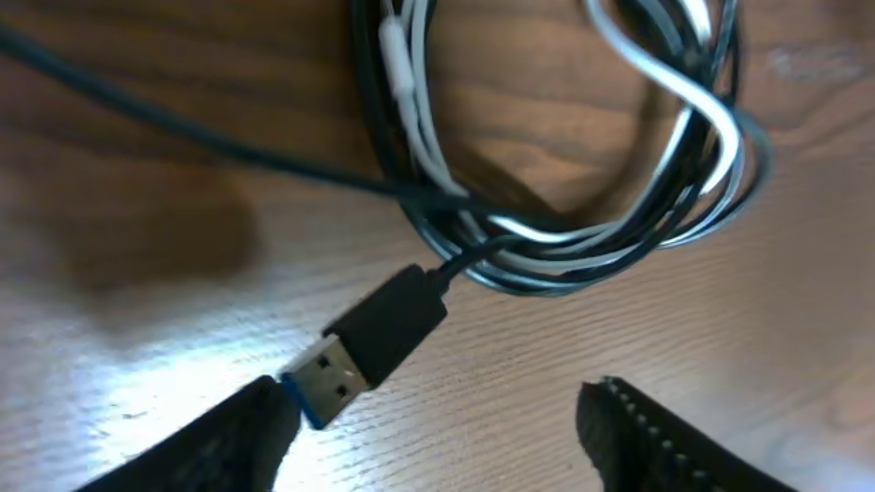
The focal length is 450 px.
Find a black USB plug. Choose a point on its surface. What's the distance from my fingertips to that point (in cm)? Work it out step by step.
Where the fingertips would meet: at (436, 403), depth ≈ 9.5 cm
Black USB plug: at (345, 366), depth ≈ 8.6 cm
Forward = object depth - fingertip depth = 8.6 - 9.5 = -0.9 cm
Right of the fingertips ≈ -1.8 cm
Down from the fingertips ≈ -1.0 cm
Total distance = √(forward² + right² + down²) = √((-0.9)² + (-1.8)² + (-1.0)²) = 2.2 cm
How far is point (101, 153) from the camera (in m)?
0.10
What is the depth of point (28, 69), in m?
0.09
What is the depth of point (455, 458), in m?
0.17
